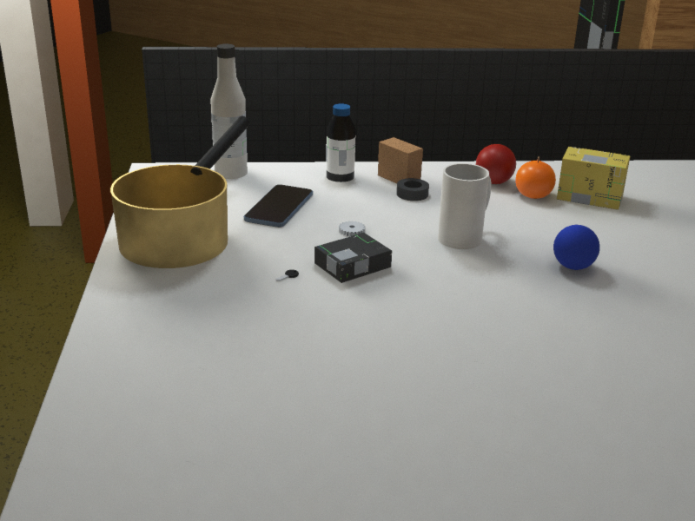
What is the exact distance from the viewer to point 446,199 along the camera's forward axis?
1345 millimetres

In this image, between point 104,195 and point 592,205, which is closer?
point 592,205

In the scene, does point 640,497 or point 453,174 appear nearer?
point 640,497

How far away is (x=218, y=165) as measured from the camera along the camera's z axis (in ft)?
5.19

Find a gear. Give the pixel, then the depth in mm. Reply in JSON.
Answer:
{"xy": [351, 228], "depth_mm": 1404}

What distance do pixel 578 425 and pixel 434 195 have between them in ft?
2.09

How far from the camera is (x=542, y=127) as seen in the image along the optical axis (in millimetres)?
2004

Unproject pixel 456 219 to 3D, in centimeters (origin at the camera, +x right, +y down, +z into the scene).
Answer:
(16.5, -6.3, 134.5)

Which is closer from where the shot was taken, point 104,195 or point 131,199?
point 131,199

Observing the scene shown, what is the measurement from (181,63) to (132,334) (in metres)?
0.90

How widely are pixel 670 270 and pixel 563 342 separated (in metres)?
0.29

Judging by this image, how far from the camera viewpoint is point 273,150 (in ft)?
6.51

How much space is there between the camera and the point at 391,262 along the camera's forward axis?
4.283 feet

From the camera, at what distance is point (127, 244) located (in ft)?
4.25

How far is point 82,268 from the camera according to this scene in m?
2.79

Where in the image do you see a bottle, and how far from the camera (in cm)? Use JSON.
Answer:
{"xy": [340, 145], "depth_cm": 155.4}

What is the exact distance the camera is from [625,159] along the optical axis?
4.949 ft

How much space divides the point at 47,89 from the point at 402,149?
174.7 centimetres

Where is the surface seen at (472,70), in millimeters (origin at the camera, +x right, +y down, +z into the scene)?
(271, -413, 1930)
